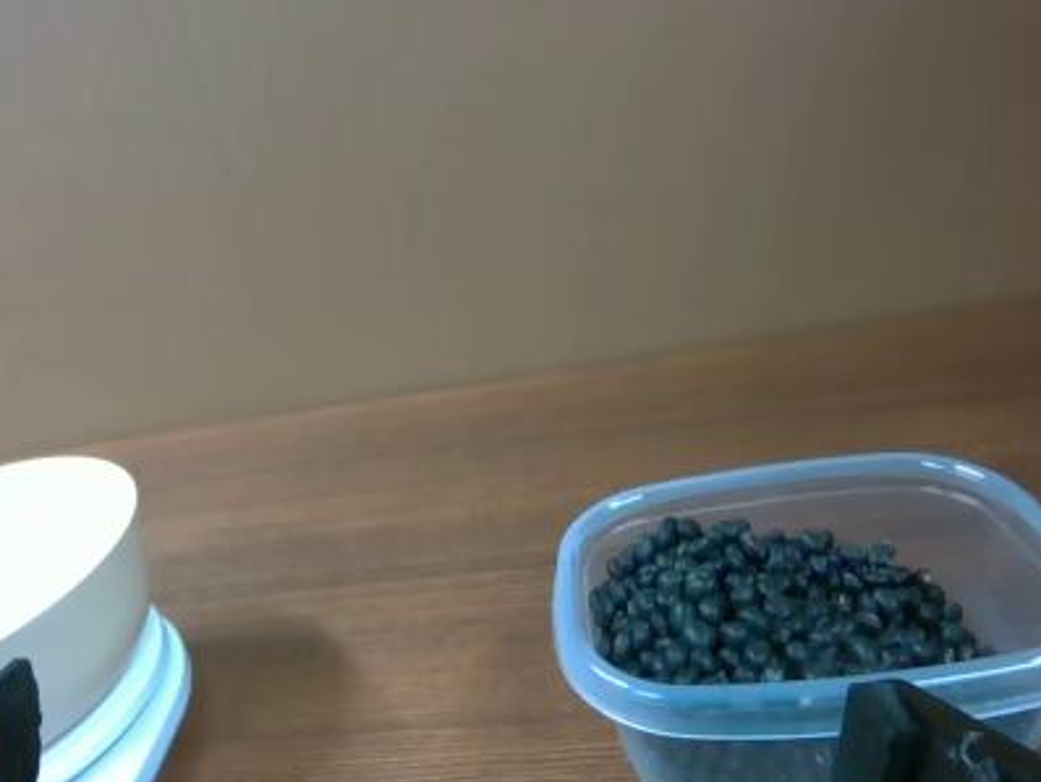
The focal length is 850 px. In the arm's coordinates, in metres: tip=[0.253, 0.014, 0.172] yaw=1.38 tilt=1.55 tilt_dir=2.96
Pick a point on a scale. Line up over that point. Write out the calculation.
Scale: at (103, 762)
Going straight down, the gripper lands: below the picture
Offset right in the picture: about -0.172 m
Offset up in the picture: about 0.161 m
Picture right, in the arm's axes = (cos(yaw), sin(yaw)) = (cos(1.38), sin(1.38)) = (0.190, 0.982)
Picture up, in the arm's axes = (-sin(yaw), cos(yaw)) = (-0.982, 0.190)
Move = offset right * picture right + offset up * picture up = -0.172 * (0.190, 0.982) + 0.161 * (-0.982, 0.190) = (-0.191, -0.138) m
New position = tip + move = (0.253, 0.014) + (-0.191, -0.138) = (0.062, -0.124) m
Length of the move = sqrt((-0.191)^2 + (-0.138)^2) = 0.236 m
Lined up to begin with (within 0.02 m)? 0.236 >= 0.02, so no
